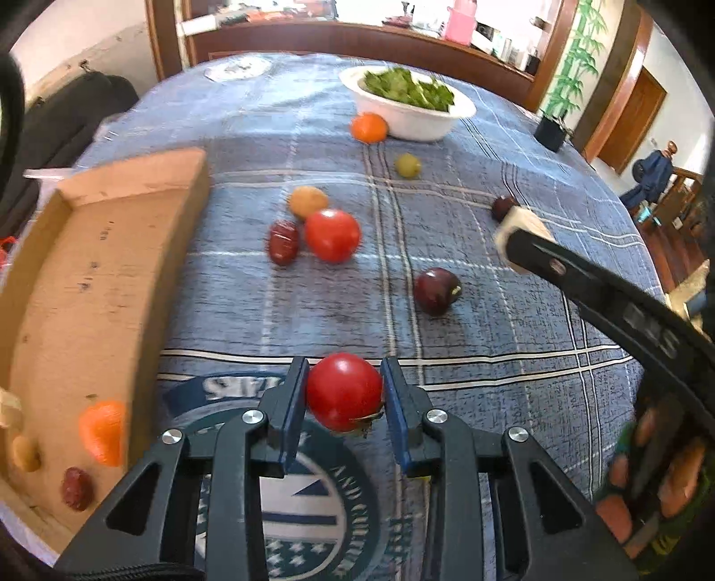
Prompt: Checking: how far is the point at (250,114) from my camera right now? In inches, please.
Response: 10.6

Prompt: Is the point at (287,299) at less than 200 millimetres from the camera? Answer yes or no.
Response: yes

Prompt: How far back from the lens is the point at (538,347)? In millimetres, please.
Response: 153

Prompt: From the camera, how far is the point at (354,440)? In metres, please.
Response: 0.123

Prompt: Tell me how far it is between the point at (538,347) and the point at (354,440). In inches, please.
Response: 5.4

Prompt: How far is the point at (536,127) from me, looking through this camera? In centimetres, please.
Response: 36.9

